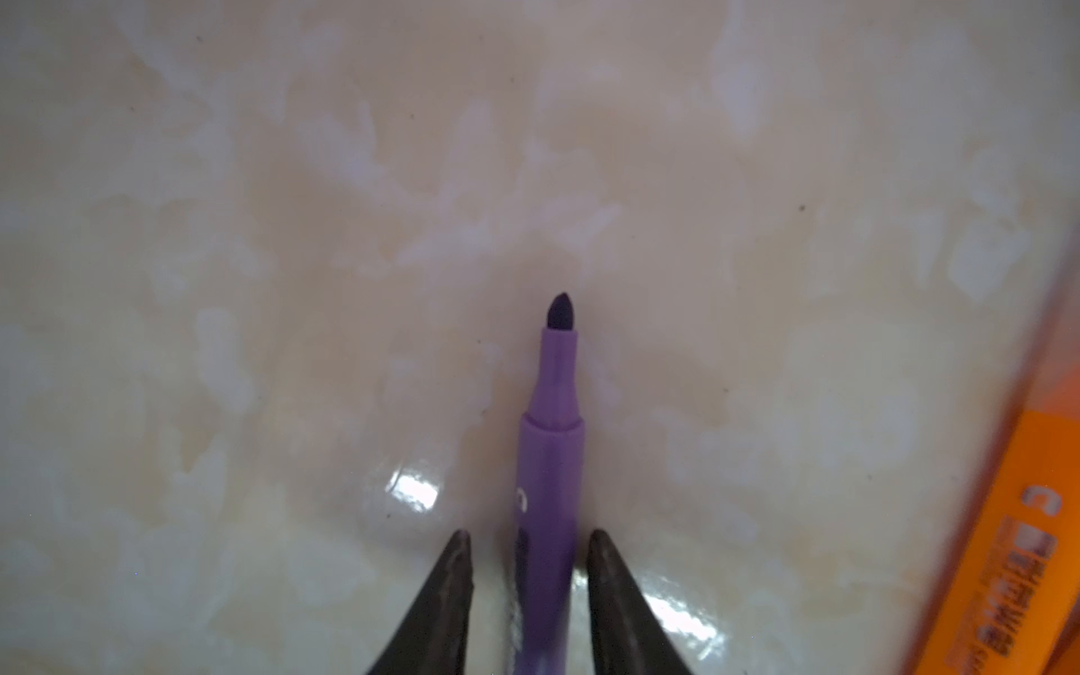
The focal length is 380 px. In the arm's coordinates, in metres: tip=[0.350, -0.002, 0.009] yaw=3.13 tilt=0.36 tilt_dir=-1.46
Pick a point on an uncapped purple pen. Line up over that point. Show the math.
Uncapped purple pen: pixel (548, 467)
Where the gripper would land: (522, 555)
Gap right in the image: about 0.006 m
Gap up in the image: about 0.026 m
Image right, in the arm's axes = (cos(yaw), sin(yaw)) = (cos(3.13), sin(3.13)) = (-1.000, 0.012)
Image up, in the arm's axes = (-sin(yaw), cos(yaw)) = (-0.012, -1.000)
Move = gap right * image right + gap up * image up = 0.006 * (-1.000, 0.012) + 0.026 * (-0.012, -1.000) = (-0.006, -0.026) m
Goal = tip + move = (0.350, -0.002) + (-0.006, -0.026) = (0.344, -0.028) m
Distance to move = sqrt((-0.006)^2 + (-0.026)^2) = 0.027 m
Already lined up (within 0.02 m)? 0.027 >= 0.02, so no
